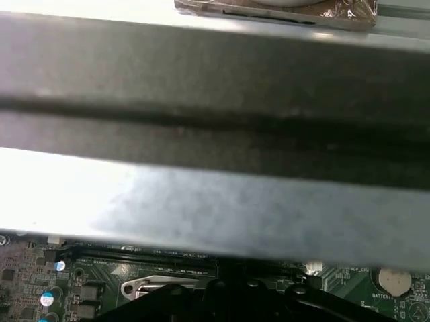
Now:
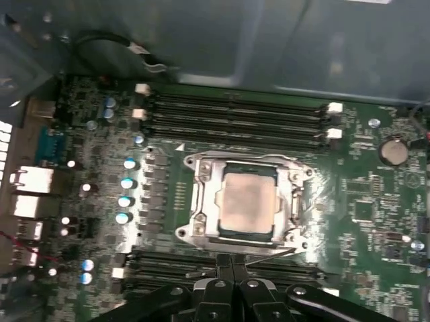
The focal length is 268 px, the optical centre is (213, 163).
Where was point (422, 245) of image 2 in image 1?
out of view
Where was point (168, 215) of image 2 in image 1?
out of view
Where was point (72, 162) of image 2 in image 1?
out of view
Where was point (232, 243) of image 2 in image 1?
out of view
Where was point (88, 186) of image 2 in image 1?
out of view
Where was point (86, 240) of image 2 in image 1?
out of view
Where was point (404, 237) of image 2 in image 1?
out of view
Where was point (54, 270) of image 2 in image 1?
out of view
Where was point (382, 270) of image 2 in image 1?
out of view
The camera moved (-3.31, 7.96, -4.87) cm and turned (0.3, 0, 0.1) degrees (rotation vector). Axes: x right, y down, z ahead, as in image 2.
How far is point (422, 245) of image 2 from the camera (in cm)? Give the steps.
Same point in image 1: out of view, so can't triangulate
Depth ≈ 20.2 cm
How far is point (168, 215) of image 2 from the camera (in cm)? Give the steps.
Same point in image 1: out of view, so can't triangulate
Depth ≈ 20.4 cm
